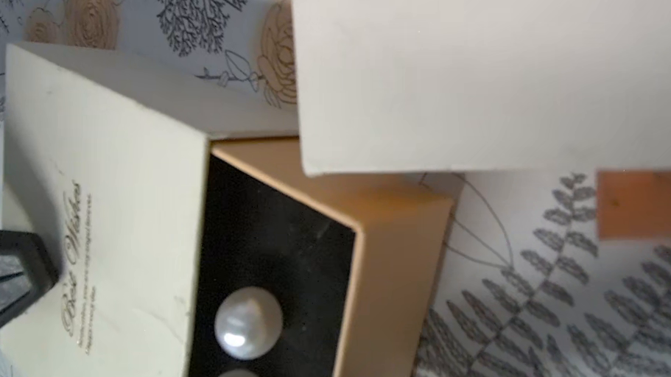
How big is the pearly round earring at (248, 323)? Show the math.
True size: about 1.5 cm
Edges: (215, 323), (282, 323)
Size in the image = 282 - 215 = 67 px
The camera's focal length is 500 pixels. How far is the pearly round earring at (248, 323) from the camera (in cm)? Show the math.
Distance from the camera = focal length * true size / size in the image = 500 * 1.5 / 67 = 11.2 cm
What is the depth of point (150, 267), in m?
0.109
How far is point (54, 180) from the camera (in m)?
0.133
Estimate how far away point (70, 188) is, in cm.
12.8
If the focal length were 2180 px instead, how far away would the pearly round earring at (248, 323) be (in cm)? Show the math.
Distance from the camera = focal length * true size / size in the image = 2180 * 1.5 / 67 = 48.8 cm
